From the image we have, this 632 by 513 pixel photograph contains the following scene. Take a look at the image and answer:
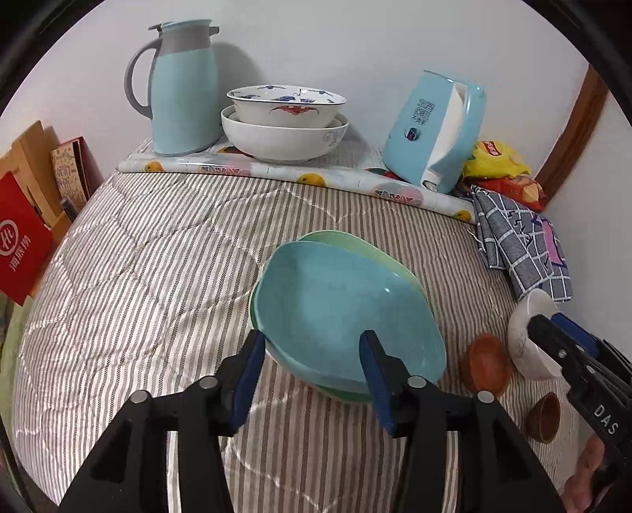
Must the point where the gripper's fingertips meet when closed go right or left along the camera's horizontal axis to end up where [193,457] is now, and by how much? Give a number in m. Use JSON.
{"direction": "left", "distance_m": 0.031}

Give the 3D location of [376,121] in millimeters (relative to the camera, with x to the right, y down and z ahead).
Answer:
(129, -306, 404)

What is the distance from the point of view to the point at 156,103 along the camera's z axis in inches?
9.63

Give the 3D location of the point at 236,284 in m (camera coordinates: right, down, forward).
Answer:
(-0.073, 0.009, 0.226)

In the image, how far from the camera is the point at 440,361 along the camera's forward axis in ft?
0.474

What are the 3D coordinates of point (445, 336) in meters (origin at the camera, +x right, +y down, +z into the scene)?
(0.144, 0.067, 0.228)

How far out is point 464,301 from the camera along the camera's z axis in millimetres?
257

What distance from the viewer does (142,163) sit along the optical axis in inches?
11.31

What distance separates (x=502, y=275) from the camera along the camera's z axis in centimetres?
29.9

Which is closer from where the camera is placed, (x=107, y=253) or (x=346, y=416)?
(x=346, y=416)

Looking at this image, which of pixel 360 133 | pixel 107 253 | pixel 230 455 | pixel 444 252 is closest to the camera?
pixel 230 455

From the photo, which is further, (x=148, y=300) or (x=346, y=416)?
(x=148, y=300)

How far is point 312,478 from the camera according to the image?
14.1cm

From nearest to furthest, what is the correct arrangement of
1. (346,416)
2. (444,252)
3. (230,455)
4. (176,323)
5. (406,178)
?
(230,455) < (346,416) < (176,323) < (444,252) < (406,178)

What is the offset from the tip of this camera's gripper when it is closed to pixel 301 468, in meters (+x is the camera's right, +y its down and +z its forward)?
(-0.008, 0.116, 0.014)

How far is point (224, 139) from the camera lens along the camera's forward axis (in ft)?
1.220

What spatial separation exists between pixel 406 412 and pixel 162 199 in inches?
13.66

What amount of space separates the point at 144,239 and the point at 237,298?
14.7cm

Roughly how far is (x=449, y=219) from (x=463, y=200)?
0.049m

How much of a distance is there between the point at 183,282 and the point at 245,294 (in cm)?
6.5

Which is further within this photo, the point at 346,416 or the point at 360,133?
the point at 360,133

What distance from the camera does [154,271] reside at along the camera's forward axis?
0.218 m

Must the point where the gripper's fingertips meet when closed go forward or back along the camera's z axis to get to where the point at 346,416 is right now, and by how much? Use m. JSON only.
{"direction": "forward", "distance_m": 0.043}

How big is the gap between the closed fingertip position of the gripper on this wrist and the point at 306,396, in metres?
0.081

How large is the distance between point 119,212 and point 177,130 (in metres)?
0.156

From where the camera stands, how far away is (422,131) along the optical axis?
289 millimetres

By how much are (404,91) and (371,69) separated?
77mm
